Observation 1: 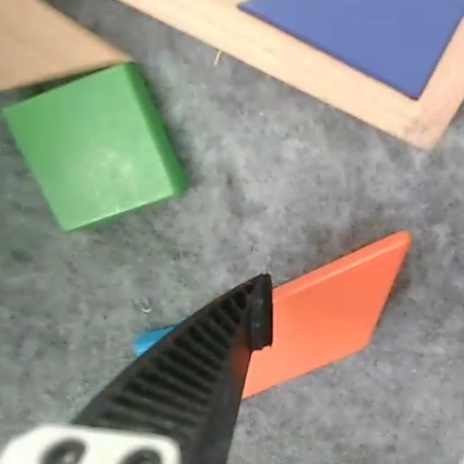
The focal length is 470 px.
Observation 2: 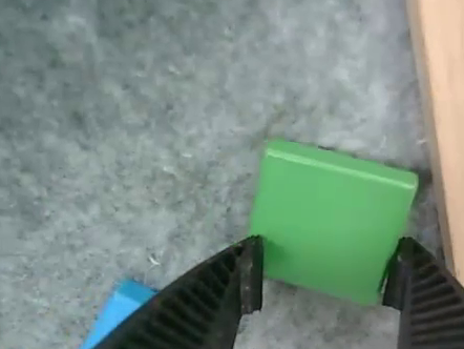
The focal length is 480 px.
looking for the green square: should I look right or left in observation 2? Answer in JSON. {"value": "right"}
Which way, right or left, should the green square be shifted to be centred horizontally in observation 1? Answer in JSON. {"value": "right"}
